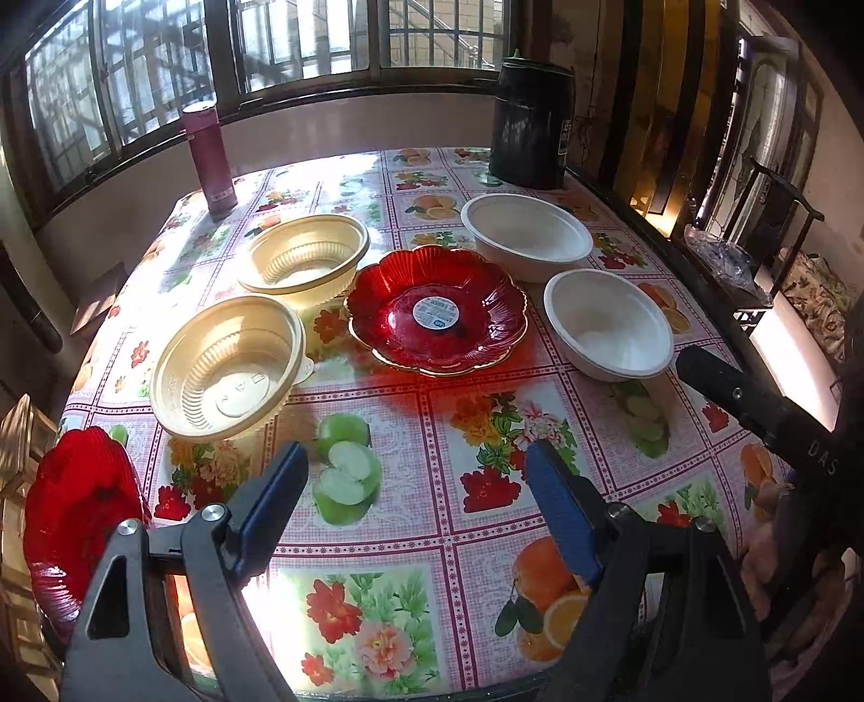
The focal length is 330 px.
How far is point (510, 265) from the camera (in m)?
0.306
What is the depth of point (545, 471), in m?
0.096
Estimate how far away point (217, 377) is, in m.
0.268
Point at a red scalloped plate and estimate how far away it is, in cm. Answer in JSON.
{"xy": [433, 310], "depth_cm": 30.9}
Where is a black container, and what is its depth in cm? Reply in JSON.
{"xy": [535, 93], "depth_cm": 38.6}
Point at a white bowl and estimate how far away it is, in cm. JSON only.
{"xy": [613, 332], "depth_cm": 29.1}
